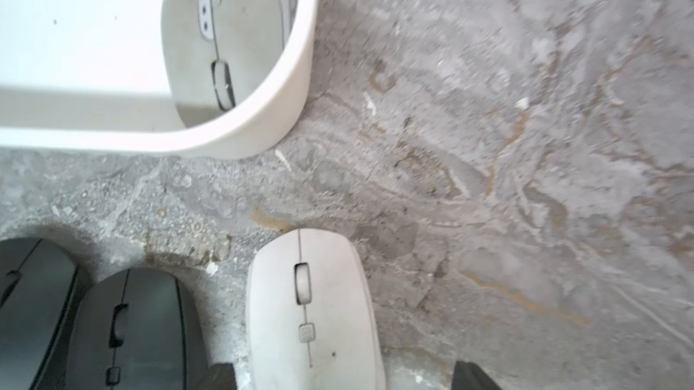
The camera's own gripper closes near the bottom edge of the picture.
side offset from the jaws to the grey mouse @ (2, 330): left by 0.161 meters
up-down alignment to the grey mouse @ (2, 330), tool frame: down by 0.020 meters
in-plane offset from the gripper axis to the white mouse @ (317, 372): left by 0.018 meters / down by 0.026 meters
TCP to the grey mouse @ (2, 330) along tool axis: 0.035 meters
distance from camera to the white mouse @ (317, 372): 0.126 meters
